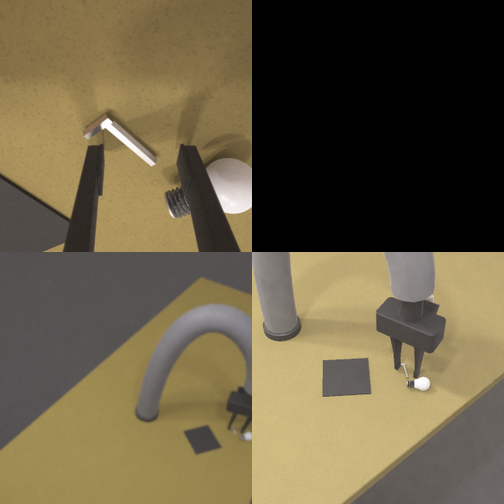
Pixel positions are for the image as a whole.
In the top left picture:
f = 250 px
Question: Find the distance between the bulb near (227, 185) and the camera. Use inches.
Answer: About 5.0 in from the camera.

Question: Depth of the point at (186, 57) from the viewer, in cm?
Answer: It's 10.8 cm away.

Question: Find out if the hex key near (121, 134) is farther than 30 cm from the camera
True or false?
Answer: False.

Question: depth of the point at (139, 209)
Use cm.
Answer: I'd estimate 17.8 cm.

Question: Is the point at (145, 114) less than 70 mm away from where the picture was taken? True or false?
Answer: False.

